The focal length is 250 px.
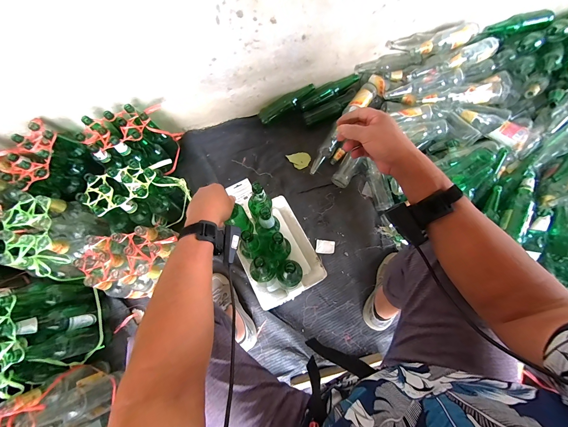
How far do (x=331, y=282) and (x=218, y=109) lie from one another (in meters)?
0.829

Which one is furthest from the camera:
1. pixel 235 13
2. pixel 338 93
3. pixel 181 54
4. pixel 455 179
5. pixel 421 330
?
pixel 338 93

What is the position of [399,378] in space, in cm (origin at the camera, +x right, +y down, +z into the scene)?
(13.9, 19.9, 29.8)

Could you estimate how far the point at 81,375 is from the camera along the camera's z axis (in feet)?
2.296

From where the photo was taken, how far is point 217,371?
36.2cm

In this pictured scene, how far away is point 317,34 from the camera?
850 mm

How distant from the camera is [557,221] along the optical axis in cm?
84.6

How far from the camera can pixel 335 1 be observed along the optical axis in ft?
2.507

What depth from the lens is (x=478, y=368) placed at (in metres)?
0.372

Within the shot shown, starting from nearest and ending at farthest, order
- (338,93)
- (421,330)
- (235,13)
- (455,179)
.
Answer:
(421,330), (235,13), (455,179), (338,93)

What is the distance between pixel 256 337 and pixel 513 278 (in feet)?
2.315

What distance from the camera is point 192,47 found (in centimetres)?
80.4

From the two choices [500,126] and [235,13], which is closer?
[235,13]

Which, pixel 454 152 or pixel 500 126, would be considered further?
pixel 454 152

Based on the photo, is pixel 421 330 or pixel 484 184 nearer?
pixel 421 330

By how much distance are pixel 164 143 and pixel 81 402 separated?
79.2 centimetres

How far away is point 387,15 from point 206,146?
824mm

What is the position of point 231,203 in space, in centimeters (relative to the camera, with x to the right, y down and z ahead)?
(-10.8, -2.1, 50.7)

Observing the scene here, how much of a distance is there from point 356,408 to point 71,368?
846 millimetres

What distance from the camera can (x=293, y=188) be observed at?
1032mm

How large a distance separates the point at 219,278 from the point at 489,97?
3.837 ft

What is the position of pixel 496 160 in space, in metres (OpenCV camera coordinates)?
(0.714, -0.178, 0.832)

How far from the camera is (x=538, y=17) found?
3.497 ft
